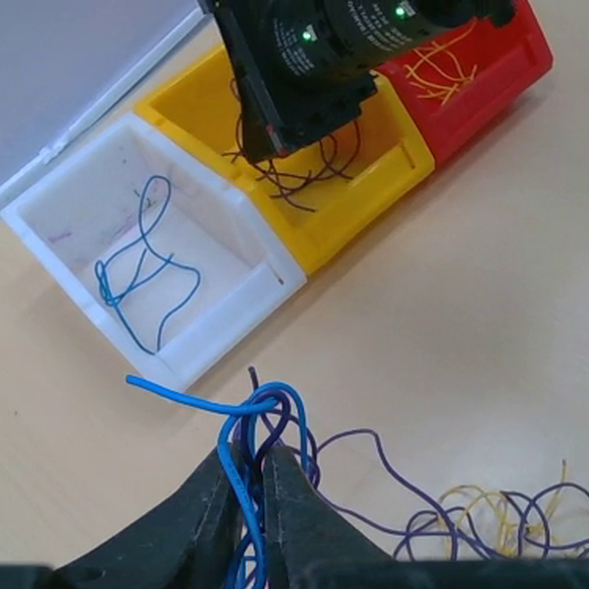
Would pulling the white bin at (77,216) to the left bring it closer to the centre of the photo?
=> no
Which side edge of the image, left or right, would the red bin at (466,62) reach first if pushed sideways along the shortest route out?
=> right
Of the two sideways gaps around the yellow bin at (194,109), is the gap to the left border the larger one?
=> no
